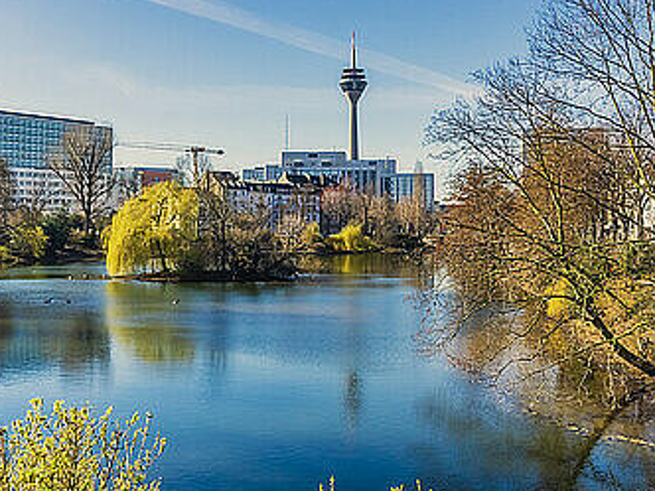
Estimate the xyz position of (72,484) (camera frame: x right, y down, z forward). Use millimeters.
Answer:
(-1246, 1159, 3989)

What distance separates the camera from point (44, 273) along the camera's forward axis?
41.3 metres

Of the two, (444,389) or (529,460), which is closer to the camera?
(529,460)

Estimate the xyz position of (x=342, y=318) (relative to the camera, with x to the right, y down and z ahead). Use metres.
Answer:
(0.46, 2.25, 25.22)

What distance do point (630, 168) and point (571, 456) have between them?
22.9 feet

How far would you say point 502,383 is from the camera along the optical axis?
1633cm

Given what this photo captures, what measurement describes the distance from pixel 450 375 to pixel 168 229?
79.0ft

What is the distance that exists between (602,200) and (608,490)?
577 cm

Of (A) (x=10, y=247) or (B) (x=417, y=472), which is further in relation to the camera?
(A) (x=10, y=247)

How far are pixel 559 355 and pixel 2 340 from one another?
544 inches

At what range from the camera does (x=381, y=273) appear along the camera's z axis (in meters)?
42.1

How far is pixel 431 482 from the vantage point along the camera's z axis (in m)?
10.5

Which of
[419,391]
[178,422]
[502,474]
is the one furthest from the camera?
[419,391]

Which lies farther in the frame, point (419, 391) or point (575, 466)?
point (419, 391)

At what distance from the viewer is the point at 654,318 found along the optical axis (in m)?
14.4

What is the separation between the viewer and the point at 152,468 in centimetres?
1108

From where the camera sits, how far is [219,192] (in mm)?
41847

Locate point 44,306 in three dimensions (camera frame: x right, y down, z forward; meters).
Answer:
(-9.70, 2.08, 27.61)

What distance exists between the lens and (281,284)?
3714 centimetres

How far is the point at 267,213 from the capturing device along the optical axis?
1805 inches

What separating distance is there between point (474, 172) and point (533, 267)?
5220mm

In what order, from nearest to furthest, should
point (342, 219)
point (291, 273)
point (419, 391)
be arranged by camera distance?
point (419, 391) < point (291, 273) < point (342, 219)

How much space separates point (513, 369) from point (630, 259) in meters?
4.03
